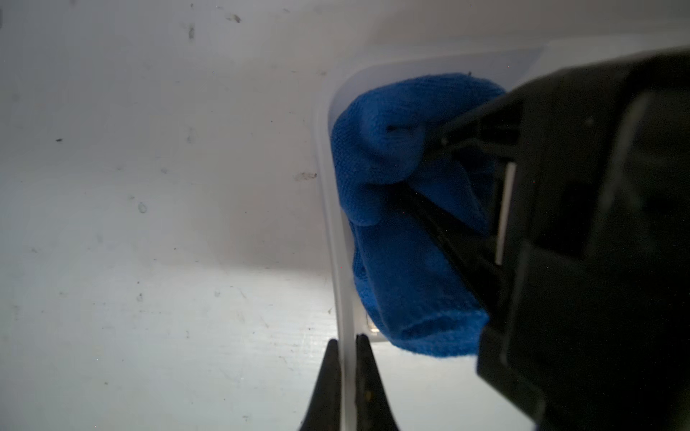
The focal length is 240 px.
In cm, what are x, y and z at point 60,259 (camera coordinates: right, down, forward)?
(-16.0, 2.6, 13.7)

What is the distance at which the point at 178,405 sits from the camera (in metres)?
0.146

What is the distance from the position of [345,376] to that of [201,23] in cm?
17.6

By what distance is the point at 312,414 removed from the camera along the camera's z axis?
6.2 cm

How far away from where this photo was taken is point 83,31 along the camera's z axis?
0.131m

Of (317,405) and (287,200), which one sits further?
(287,200)

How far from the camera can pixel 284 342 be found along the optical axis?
0.145 metres

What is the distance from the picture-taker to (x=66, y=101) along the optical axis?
0.435 ft

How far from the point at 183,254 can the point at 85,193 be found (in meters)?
0.062

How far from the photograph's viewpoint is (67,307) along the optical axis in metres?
0.139

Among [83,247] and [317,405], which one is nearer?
[317,405]

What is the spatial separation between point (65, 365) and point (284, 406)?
0.429 feet

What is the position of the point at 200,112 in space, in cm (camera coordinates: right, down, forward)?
(-7.9, -5.2, 13.5)

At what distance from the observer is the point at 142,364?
14.4cm

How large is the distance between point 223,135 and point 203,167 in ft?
0.068

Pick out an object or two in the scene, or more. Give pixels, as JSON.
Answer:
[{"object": "blue cloth", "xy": [391, 262]}]

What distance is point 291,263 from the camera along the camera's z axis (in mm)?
142
